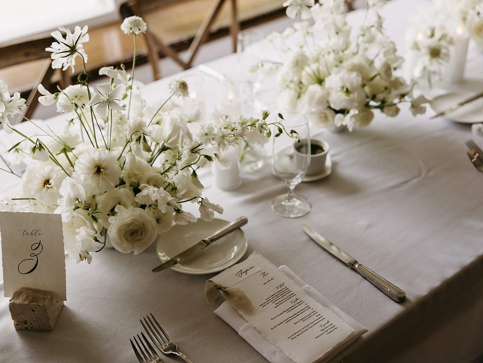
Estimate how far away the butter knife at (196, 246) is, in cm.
101.5
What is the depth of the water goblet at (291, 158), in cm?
107.2
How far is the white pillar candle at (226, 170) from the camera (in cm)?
122.9
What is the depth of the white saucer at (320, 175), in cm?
126.7
